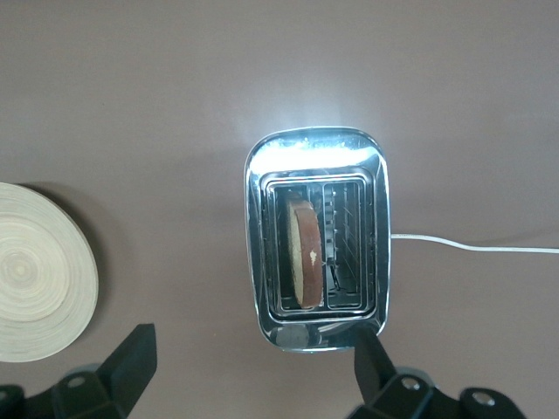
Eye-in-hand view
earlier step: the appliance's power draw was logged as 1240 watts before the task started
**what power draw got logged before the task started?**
it was logged as 1240 watts.

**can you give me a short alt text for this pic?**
a top-down view of a slice of bread in a shiny toaster, with a round pale plate or mat to the left and black gripper fingers at the bottom.

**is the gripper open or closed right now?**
it's open, with a wide gap between the two black fingers.

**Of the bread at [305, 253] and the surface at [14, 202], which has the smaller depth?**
bread at [305, 253]

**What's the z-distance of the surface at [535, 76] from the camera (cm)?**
49.6

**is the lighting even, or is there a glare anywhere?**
there's a bright glare along the top edge of the shiny metal appliance.

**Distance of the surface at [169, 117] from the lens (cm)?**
52.4

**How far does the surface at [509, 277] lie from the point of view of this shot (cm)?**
54.6

